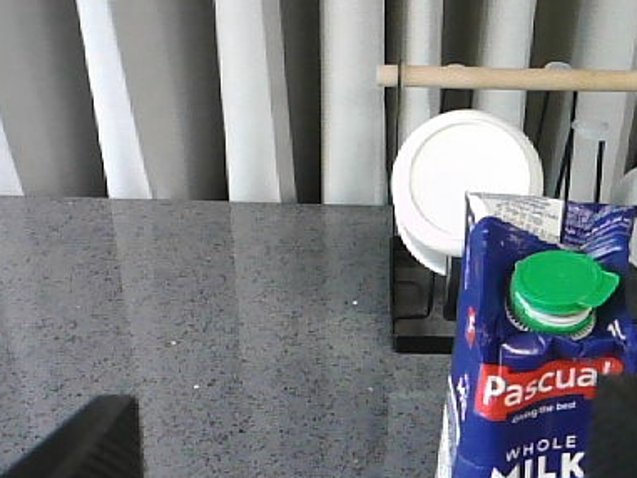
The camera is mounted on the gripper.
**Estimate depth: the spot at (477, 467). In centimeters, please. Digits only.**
28.8

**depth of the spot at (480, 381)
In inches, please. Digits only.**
10.8

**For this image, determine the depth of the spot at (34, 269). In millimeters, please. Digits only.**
642

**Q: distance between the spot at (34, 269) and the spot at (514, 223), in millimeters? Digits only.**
446

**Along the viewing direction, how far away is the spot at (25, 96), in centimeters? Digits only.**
70.5

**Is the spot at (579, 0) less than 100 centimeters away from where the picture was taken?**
yes

